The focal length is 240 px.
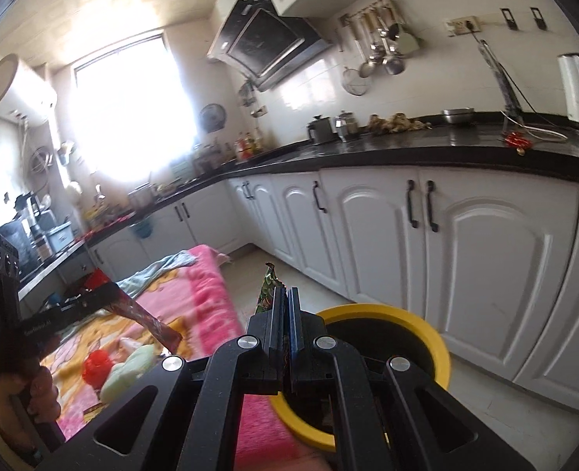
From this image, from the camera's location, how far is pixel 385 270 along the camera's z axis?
74.9 centimetres

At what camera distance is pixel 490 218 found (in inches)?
14.29

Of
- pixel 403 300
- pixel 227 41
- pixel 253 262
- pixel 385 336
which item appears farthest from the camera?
pixel 253 262

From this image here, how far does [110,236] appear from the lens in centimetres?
146.5

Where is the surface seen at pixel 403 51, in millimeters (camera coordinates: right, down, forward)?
(481, -770, 689)

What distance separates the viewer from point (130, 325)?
1.585 ft

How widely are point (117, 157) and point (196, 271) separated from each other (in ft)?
6.565

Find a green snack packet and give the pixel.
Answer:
(268, 286)

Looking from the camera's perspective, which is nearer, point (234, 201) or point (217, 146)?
point (234, 201)

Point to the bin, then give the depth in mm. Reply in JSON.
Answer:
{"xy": [424, 331], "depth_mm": 323}

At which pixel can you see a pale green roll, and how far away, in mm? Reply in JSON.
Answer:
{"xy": [130, 369], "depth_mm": 233}

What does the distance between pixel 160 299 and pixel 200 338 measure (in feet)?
0.851

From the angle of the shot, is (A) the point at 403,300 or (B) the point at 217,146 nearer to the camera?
(A) the point at 403,300

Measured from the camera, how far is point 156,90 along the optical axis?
6.098 feet

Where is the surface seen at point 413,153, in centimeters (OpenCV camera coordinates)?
(27.4, -18.0, 45.1)

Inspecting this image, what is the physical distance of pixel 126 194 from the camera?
1880 millimetres

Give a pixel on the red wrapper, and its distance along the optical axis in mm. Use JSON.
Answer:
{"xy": [151, 321], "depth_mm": 193}

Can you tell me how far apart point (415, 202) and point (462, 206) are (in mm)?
135

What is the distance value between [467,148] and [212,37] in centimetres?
295.4

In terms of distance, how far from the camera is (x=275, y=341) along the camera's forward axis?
8.3 centimetres

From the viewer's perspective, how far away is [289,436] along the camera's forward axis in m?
0.203
